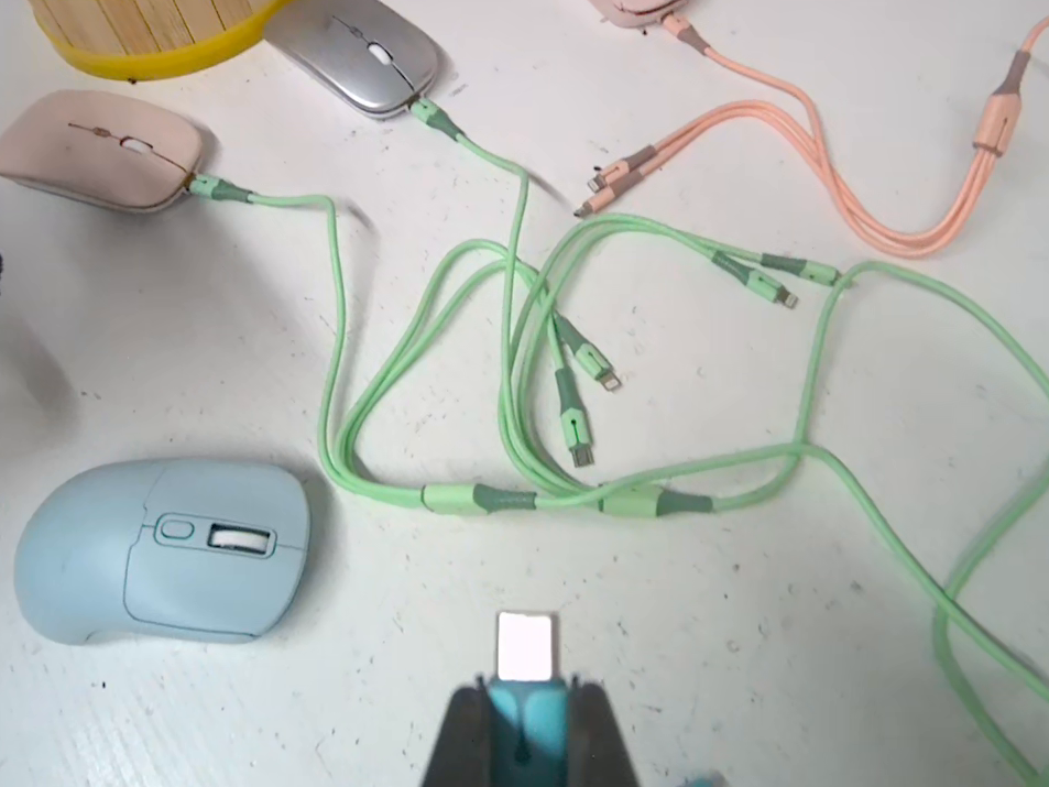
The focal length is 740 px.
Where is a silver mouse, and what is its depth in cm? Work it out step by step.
Location: (358, 48)
Endpoints: (327, 87), (387, 7)
Apparent span = √((387 − 327)² + (87 − 7)²) = 100 px
True span ≈ 5.6 cm
Distance = focal length × true span / apparent span = 740 × 5.6 / 100 = 41.4 cm
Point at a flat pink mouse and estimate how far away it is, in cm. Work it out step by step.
Location: (99, 153)
Endpoints: (85, 202), (116, 94)
Apparent span = √((116 − 85)² + (202 − 94)²) = 112 px
True span ≈ 5.7 cm
Distance = focal length × true span / apparent span = 740 × 5.7 / 112 = 37.7 cm
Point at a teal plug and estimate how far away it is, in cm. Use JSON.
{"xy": [525, 641], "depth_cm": 9.1}
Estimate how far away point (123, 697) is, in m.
0.256
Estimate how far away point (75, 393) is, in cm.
31.9
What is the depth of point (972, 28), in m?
0.405
